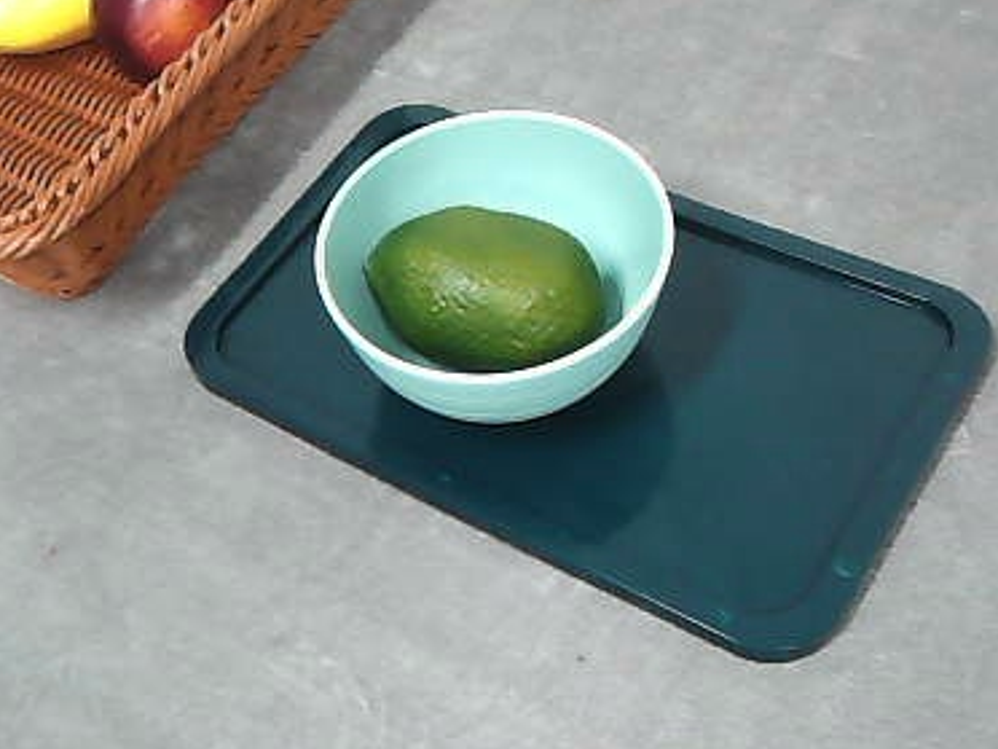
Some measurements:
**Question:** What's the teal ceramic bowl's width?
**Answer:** around 11.8 cm

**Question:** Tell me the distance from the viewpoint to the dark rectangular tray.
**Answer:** around 41.4 cm

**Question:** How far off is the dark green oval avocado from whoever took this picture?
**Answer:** around 40.4 cm

